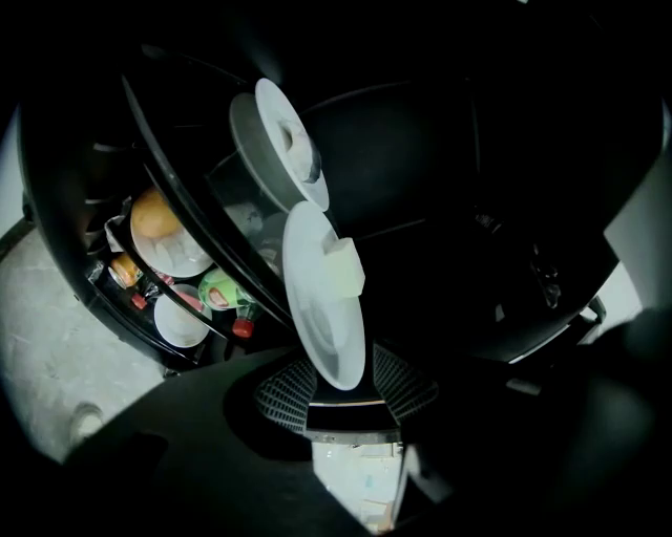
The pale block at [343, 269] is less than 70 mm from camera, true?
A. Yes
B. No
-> B
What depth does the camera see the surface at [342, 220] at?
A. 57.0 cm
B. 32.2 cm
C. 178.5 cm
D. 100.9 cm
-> B
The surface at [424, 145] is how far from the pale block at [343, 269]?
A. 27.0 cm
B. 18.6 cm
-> A
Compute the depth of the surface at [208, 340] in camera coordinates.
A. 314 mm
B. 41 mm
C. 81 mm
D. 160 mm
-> A
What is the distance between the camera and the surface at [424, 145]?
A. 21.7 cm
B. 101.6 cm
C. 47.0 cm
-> A
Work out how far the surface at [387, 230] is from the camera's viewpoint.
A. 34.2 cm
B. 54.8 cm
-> A
